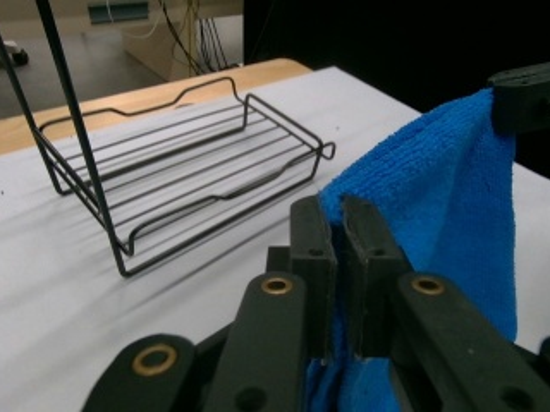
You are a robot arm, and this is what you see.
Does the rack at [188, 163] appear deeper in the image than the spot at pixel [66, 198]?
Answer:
Yes.
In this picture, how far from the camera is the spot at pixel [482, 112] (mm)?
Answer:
161 mm.
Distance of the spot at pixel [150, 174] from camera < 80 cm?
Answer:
Yes.
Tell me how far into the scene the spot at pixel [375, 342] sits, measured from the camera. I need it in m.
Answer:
0.065 m.
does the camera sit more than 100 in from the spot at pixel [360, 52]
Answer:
No.
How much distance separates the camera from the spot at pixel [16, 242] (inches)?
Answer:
10.7 in.
